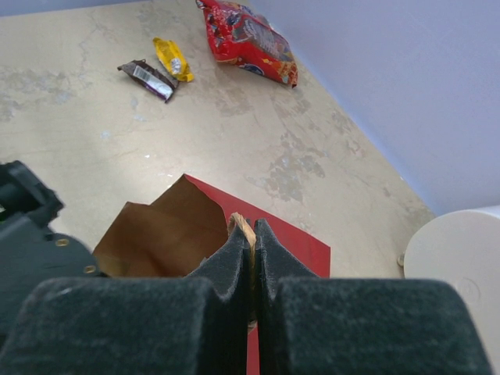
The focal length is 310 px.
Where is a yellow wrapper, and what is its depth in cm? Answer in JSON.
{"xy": [169, 54], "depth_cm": 63.0}
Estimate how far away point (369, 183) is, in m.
0.662
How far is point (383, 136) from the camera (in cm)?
71.1
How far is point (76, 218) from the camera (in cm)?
46.1
